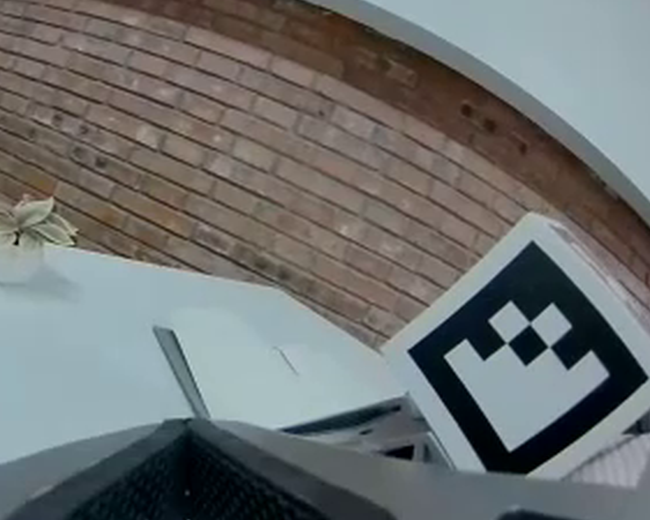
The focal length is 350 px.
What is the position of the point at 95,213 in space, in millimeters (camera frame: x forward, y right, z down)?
(765, -582, -121)

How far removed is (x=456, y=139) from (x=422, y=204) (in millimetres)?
193

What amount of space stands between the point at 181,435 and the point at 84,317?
0.239 m

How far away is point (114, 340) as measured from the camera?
26.1 centimetres

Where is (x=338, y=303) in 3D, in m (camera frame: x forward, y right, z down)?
(0.914, 0.036, 0.109)

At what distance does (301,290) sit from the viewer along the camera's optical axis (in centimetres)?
89.2

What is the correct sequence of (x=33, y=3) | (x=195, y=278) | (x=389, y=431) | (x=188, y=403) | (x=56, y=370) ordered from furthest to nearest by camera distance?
(x=33, y=3) > (x=195, y=278) > (x=188, y=403) > (x=56, y=370) > (x=389, y=431)

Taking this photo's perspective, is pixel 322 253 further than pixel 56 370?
Yes

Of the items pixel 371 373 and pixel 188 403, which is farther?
pixel 371 373

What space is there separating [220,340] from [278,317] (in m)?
0.230

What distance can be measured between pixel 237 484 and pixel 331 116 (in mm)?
874

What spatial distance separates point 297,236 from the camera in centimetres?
87.3

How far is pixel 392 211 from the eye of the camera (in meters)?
0.910

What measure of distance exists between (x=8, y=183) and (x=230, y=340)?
879mm

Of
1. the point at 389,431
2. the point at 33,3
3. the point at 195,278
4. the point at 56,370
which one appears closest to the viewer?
the point at 389,431

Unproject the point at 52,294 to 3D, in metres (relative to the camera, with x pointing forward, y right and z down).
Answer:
(0.256, -0.248, 0.037)

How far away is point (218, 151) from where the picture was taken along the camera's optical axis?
810mm

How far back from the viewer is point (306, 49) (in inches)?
32.33

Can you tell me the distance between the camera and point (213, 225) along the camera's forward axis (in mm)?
831

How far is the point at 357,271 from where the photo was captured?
35.91 inches

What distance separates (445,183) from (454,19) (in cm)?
38.6

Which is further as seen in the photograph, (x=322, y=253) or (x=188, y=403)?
(x=322, y=253)

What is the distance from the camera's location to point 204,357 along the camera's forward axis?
1.103 feet
